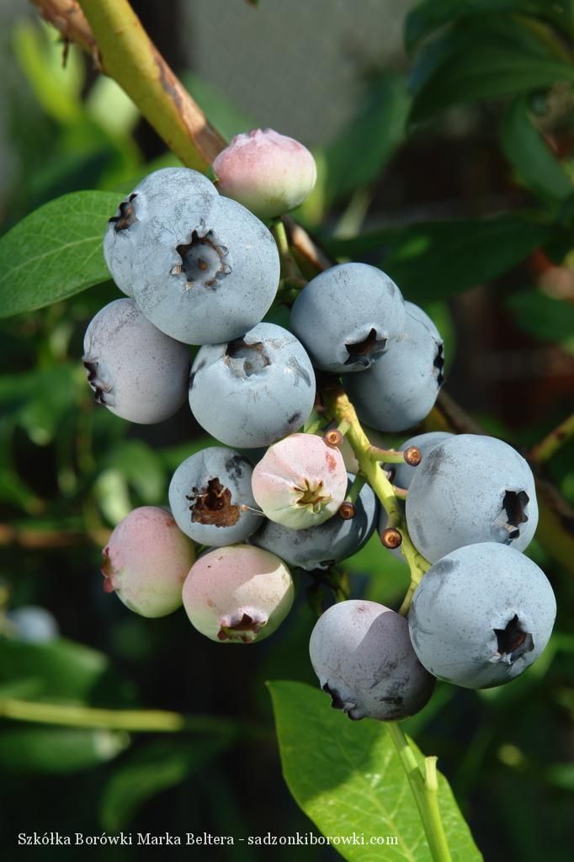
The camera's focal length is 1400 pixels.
Q: Measure how far the berry stalk at (377, 483) and the blueberry cluster at (286, 454) are from each other. Give it in millimetres.
A: 12 mm
Q: Measure how far the ripe blue blueberry at (206, 270) and the unripe pink berry at (147, 562) are from each other. Give it in millimetres.
A: 35 mm
Q: Measure how far the surface at (318, 482) and the surface at (339, 676) are from each other. Give it in millimetres.
A: 21 mm
